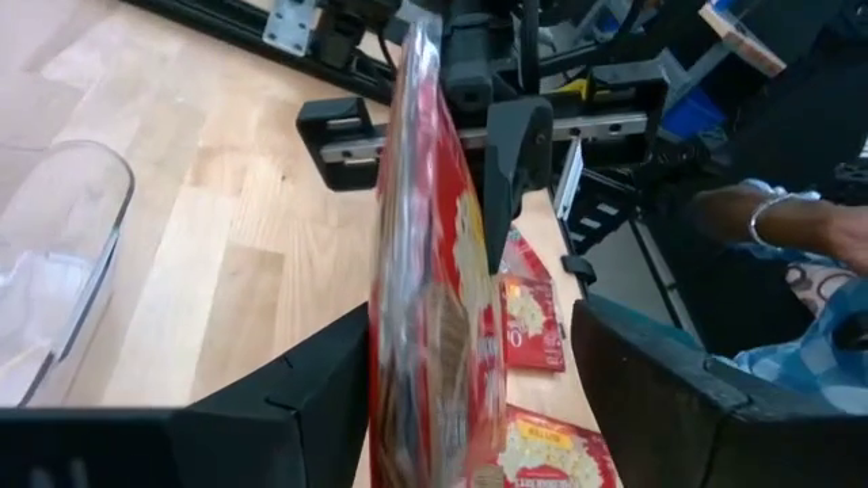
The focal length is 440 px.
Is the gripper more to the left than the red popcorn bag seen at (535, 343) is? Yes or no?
Yes.
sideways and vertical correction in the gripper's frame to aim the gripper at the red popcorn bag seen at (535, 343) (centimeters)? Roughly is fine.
Right 9 cm, down 19 cm.
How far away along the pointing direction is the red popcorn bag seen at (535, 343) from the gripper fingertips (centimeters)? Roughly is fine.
~30 cm.
